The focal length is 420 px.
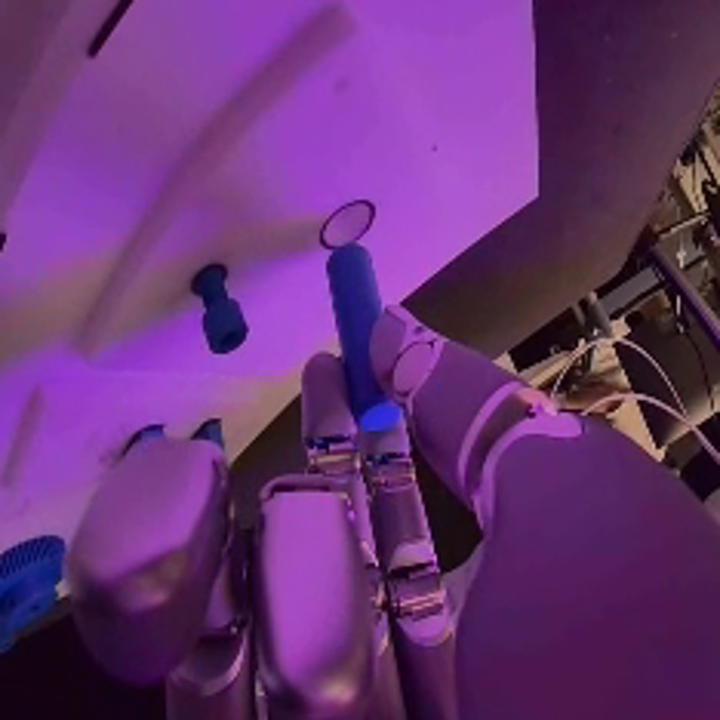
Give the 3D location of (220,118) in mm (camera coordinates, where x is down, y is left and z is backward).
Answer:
(-48, 36, -99)

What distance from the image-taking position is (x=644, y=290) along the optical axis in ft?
3.708

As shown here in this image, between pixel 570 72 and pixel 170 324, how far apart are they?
6.65 inches

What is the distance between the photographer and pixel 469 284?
0.990 ft

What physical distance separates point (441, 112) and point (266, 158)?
0.201ft

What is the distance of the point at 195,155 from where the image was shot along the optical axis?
0.103m

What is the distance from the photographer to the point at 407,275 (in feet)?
0.749

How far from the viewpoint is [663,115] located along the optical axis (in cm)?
20.3

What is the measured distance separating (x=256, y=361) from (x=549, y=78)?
0.528 feet

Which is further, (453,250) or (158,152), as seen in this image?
(453,250)

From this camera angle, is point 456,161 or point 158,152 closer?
point 158,152

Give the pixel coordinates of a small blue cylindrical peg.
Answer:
[355,293]

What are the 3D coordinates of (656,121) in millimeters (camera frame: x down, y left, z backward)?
(-133, -169, -207)

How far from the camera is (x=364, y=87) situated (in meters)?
0.115

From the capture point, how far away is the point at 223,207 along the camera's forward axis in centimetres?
12.0

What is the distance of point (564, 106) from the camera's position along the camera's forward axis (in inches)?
6.57

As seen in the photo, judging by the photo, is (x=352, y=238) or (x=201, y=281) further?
(x=352, y=238)

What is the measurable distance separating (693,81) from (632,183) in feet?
0.350
